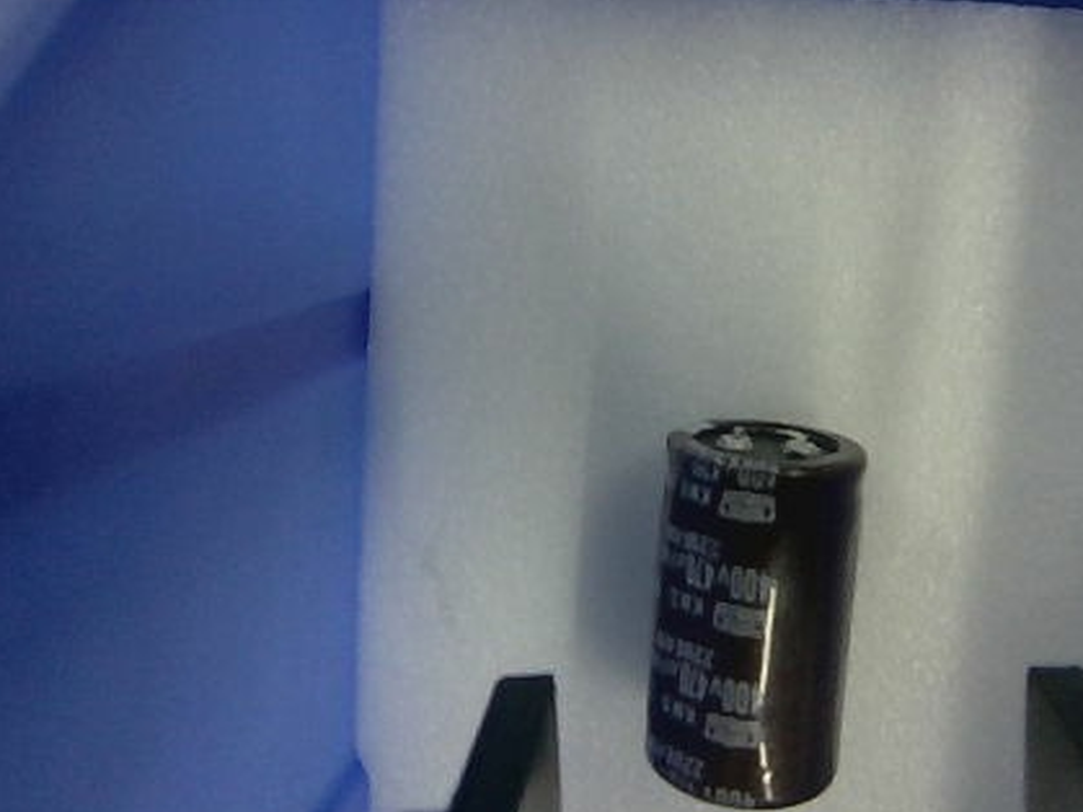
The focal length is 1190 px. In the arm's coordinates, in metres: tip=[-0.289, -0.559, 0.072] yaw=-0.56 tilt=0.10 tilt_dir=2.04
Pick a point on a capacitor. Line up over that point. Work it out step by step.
Capacitor: at (758, 531)
Where the gripper would land: (790, 670)
Offset right in the image: about -0.004 m
Offset up in the image: about 0.022 m
Image right, in the arm's axes = (cos(yaw), sin(yaw)) = (cos(-0.56), sin(-0.56)) = (0.847, -0.531)
Image up, in the arm's axes = (-sin(yaw), cos(yaw)) = (0.531, 0.847)
Move = offset right * image right + offset up * image up = -0.004 * (0.847, -0.531) + 0.022 * (0.531, 0.847) = (0.008, 0.021) m
New position = tip + move = (-0.289, -0.559) + (0.008, 0.021) = (-0.281, -0.538) m
Length of the move = sqrt(0.008^2 + 0.021^2) = 0.022 m
Lined up before the move (within 0.02 m)? 0.022 >= 0.02, so no
